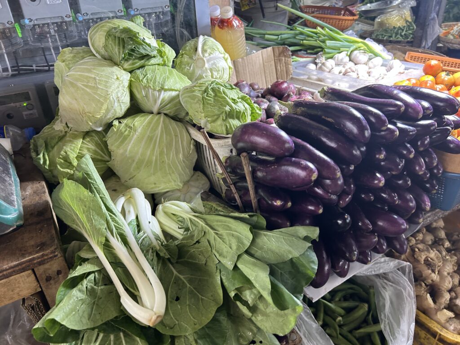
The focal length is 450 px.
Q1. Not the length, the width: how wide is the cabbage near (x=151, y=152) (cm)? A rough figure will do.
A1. Looks like 19 cm.

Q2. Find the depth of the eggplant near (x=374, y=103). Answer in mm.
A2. The eggplant near (x=374, y=103) sits about 1001 mm away.

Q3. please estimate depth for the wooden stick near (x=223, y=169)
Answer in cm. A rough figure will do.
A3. 92 cm or so.

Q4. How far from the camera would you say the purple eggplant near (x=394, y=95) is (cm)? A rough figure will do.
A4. About 103 cm.

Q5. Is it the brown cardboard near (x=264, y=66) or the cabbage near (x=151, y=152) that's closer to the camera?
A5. It's the cabbage.

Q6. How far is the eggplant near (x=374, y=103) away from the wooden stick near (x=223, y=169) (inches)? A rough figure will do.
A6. roughly 15 in

